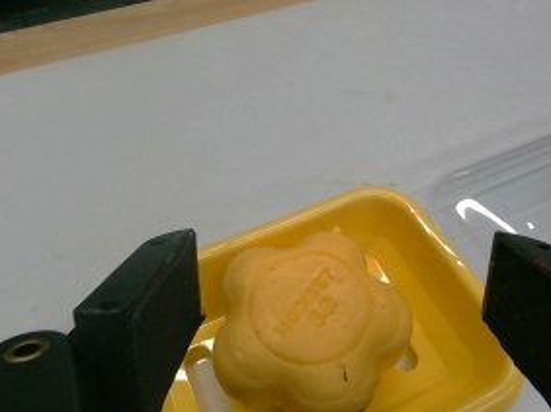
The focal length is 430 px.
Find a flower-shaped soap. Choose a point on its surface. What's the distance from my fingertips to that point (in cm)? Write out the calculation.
Where the fingertips would meet: pixel (337, 262), depth ~ 11.4 cm
Flower-shaped soap: pixel (313, 334), depth ~ 12.5 cm
Forward = object depth - fingertip depth = 12.5 - 11.4 = 1.1 cm
Right of the fingertips ~ -0.6 cm
Down from the fingertips ~ 2.2 cm
Straight-line distance = sqrt(forward**2 + right**2 + down**2) = sqrt(1.1**2 + (-0.6)**2 + 2.2**2) = 2.5 cm
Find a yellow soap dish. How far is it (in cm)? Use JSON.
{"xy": [452, 385], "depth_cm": 14.7}
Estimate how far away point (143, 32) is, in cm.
30.3
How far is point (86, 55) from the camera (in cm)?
27.6
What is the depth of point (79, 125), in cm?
23.9
